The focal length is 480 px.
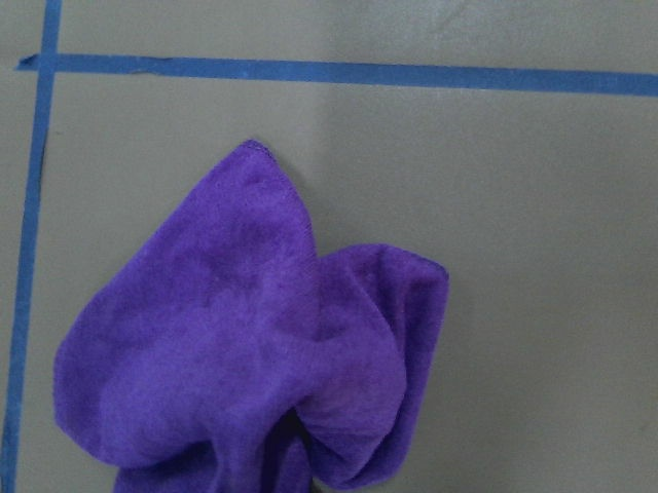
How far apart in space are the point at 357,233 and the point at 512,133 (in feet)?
0.28

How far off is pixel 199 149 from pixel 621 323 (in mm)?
214

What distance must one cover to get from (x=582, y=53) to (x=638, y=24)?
0.087 feet

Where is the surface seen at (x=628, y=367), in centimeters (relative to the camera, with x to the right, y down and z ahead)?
(13.1, 5.4, 20.8)

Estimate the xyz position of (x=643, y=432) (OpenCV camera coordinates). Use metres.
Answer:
(0.137, 0.082, 0.206)

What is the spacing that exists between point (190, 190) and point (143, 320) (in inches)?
2.71

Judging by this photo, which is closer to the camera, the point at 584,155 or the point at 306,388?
the point at 306,388

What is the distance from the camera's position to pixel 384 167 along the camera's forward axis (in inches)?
8.92

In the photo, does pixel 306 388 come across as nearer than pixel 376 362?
Yes

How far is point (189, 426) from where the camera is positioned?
15.9cm

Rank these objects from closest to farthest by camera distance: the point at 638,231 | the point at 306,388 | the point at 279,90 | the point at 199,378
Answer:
the point at 306,388 → the point at 199,378 → the point at 638,231 → the point at 279,90

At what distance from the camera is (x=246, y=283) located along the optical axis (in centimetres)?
20.3

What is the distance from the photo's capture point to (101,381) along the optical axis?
22.0 cm

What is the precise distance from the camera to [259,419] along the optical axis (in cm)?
13.7

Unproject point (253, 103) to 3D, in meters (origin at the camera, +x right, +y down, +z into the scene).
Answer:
(-0.038, -0.071, 0.238)

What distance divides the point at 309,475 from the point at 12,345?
176mm

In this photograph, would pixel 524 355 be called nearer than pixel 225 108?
Yes

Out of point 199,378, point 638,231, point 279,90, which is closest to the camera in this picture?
point 199,378

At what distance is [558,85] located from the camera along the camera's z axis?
0.21 metres

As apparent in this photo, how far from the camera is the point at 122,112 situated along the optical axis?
0.25m

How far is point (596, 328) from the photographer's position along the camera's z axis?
210 millimetres

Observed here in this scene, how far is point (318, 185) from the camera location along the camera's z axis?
0.761 feet

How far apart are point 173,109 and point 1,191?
10.9cm
